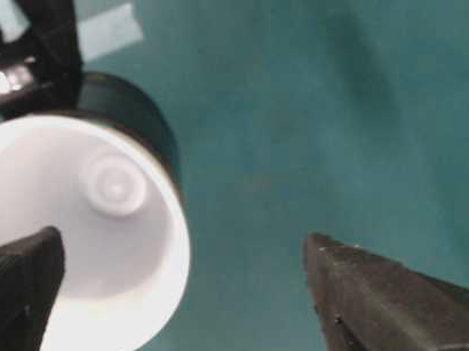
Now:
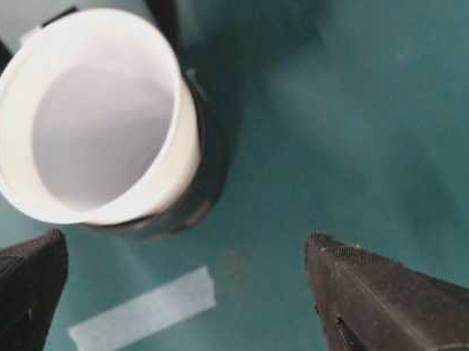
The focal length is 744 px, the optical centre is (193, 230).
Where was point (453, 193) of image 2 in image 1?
[368, 155]
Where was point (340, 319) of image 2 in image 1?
on the gripper
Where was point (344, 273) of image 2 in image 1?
on the gripper
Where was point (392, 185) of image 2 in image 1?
[314, 144]
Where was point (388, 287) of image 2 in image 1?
on the gripper
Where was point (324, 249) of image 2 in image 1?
on the gripper
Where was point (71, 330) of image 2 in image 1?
out of view
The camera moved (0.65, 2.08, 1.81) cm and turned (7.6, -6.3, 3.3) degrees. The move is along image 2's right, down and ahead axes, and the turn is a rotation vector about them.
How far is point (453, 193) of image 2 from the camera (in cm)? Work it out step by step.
Same point in image 1: (368, 155)
Lens distortion: small
With the camera's turn undone = (368, 155) rotated by (-7.6, 6.3, -3.3) degrees = (454, 241)
Parallax in y = 241 - 193 = 48 px
Pixels from centre = 241 - 230 = 11 px
Depth = (focal length * move down - pixels from centre * move ahead) / parallax = (744 * 2.08 - 11 * 1.81) / 48 = (1547.52 - 19.91) / 48 = 1527.61 / 48 = 31.8 cm
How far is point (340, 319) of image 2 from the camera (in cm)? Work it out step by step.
Same point in image 1: it moves with the camera, so can't triangulate
Depth by eye ~ 13.3 cm
